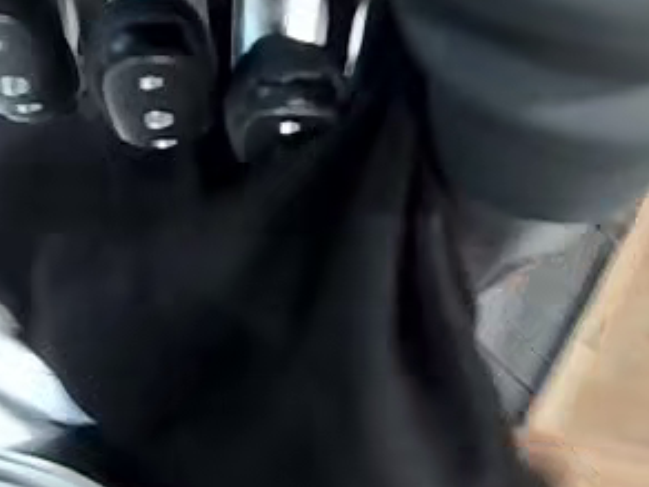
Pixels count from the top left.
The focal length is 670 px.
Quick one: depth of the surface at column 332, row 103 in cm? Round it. 10 centimetres.
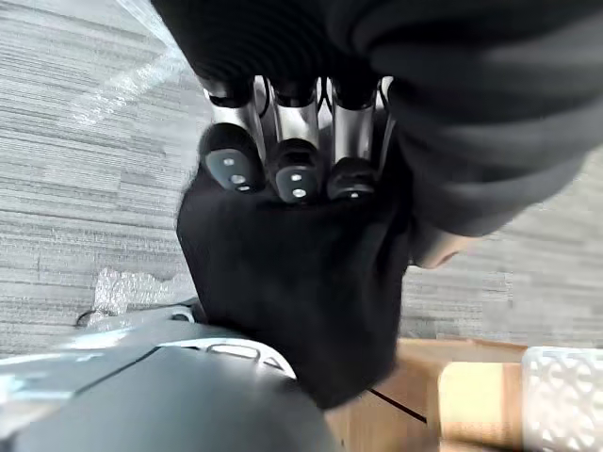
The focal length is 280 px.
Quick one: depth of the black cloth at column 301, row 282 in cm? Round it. 12 centimetres.
